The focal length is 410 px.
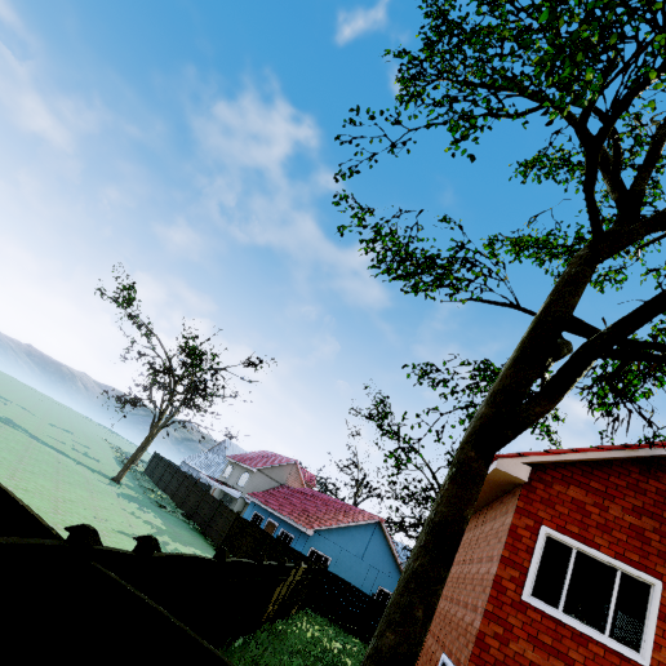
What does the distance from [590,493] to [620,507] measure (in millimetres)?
523

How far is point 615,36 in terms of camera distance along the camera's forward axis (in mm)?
6975

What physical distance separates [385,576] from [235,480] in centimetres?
2170

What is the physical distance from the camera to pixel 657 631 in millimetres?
7340

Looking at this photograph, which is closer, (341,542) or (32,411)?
(341,542)

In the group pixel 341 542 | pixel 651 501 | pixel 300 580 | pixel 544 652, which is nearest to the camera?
pixel 544 652

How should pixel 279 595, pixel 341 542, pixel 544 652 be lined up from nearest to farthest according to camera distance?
pixel 544 652 < pixel 279 595 < pixel 341 542

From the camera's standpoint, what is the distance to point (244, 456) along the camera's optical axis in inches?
1983

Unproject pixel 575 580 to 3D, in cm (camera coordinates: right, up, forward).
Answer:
(444, -460, 789)

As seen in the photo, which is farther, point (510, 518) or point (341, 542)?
point (341, 542)

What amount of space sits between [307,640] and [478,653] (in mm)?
10804

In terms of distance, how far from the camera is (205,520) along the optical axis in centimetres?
2861

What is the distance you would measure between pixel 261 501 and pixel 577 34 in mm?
34070

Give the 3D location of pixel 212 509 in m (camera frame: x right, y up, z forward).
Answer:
(-8.87, -12.80, 29.01)

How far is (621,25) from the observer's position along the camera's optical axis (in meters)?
7.41

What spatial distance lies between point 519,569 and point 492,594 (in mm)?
694

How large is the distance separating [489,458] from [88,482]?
23.6 m

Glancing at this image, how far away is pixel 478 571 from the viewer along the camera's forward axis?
30.7 ft

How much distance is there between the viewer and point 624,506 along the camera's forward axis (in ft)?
27.4

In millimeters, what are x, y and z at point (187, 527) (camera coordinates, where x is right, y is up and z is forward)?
(-10031, -13299, 27190)

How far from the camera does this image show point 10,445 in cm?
1960

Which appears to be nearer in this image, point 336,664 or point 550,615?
point 550,615

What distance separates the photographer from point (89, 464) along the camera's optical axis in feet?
100
